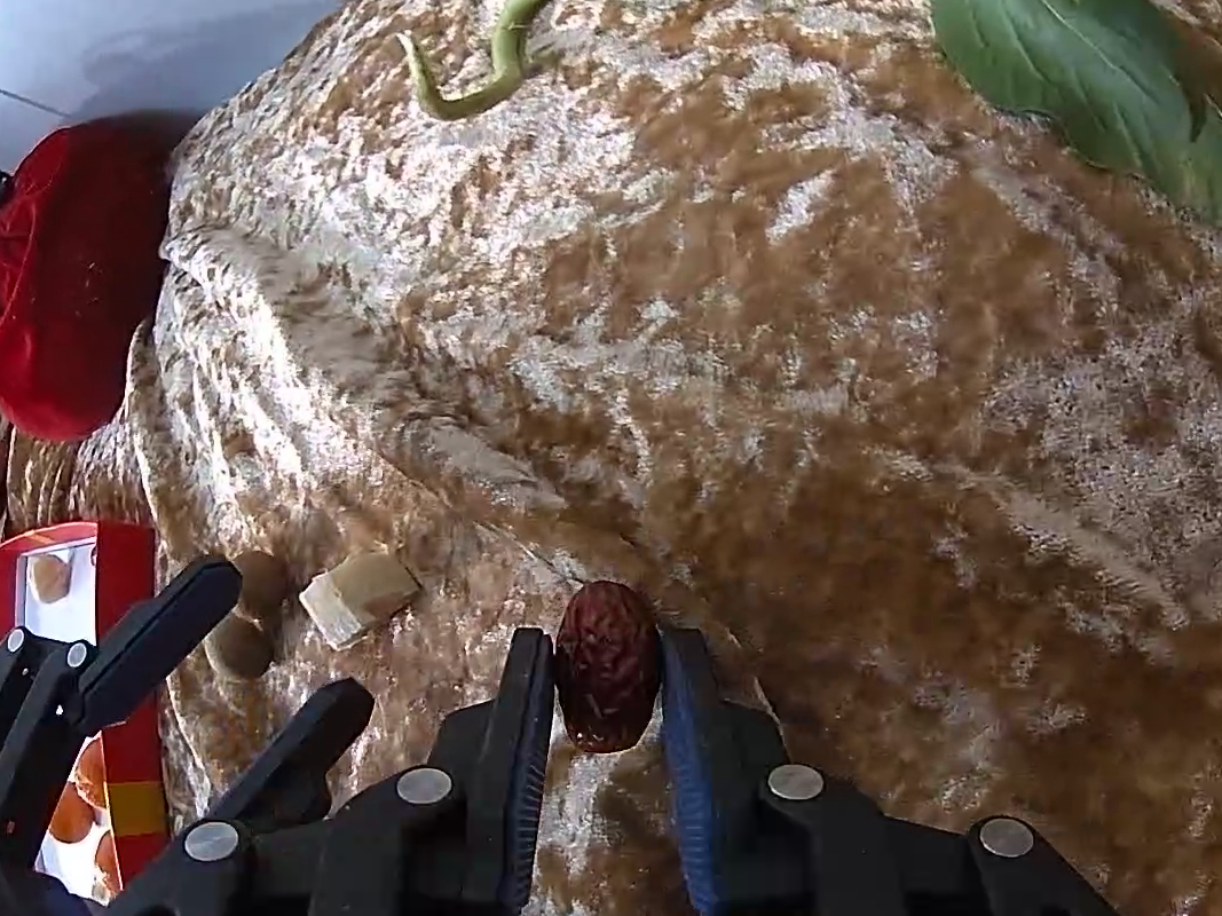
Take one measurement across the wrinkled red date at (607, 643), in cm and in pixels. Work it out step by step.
Real size: about 2.9 cm
Opposite edges: (607, 582), (607, 751)
Size in pixels = 751 - 582 = 169 px
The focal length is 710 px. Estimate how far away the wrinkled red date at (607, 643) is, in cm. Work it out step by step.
Distance = focal length * real size / size in pixels = 710 * 2.9 / 169 = 12.2 cm
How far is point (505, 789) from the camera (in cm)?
7.9
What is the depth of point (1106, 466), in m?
0.09
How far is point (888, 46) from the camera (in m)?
0.12
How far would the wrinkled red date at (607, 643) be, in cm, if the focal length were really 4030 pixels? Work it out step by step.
Distance = focal length * real size / size in pixels = 4030 * 2.9 / 169 = 69.2 cm
